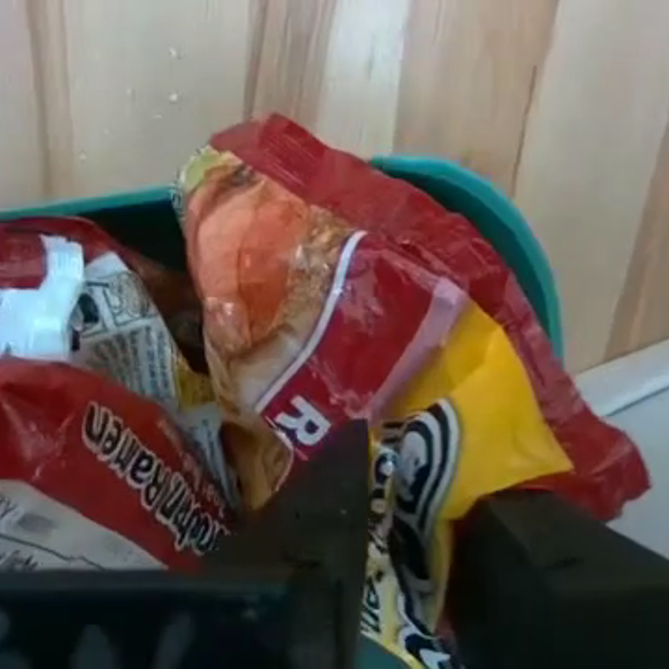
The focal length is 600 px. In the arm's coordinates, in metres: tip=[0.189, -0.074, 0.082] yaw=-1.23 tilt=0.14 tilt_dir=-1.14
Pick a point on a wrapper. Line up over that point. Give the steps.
Wrapper: at (398, 472)
Going straight down, the gripper lands at: (335, 305)
Error right in the image ~ -0.006 m, ignoring height (the point only appears right of the landing spot because of the viewpoint)
Error up in the image ~ 0.008 m, ignoring height (the point only appears below the landing spot because of the viewpoint)
Image right, in the arm's axes = (cos(yaw), sin(yaw)) = (cos(-1.23), sin(-1.23)) = (0.334, -0.942)
Image up, in the arm's axes = (-sin(yaw), cos(yaw)) = (0.942, 0.334)
Move = error right * image right + error up * image up = -0.006 * (0.334, -0.942) + 0.008 * (0.942, 0.334) = (0.006, 0.008) m
New position = tip + move = (0.189, -0.074) + (0.006, 0.008) = (0.195, -0.066) m
Distance to move = sqrt(0.006**2 + 0.008**2) = 0.010 m
Lined up before moving (within 0.02 m)? 0.010 < 0.02, so yes
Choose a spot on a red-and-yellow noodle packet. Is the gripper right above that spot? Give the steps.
Red-and-yellow noodle packet: at (357, 318)
Going straight down, the gripper lands at: (335, 305)
Error right in the image ~ -0.009 m, ignoring height (the point only appears right of the landing spot because of the viewpoint)
Error up in the image ~ 0.026 m, ignoring height (the point only appears below the landing spot because of the viewpoint)
Image right, in the arm's axes = (cos(yaw), sin(yaw)) = (cos(-1.23), sin(-1.23)) = (0.334, -0.942)
Image up, in the arm's axes = (-sin(yaw), cos(yaw)) = (0.942, 0.334)
Move = error right * image right + error up * image up = -0.009 * (0.334, -0.942) + 0.026 * (0.942, 0.334) = (0.021, 0.017) m
New position = tip + move = (0.189, -0.074) + (0.021, 0.017) = (0.210, -0.057) m
Distance to move = sqrt(0.021**2 + 0.017**2) = 0.027 m
Lined up (within 0.02 m)? 0.027 >= 0.02, so no
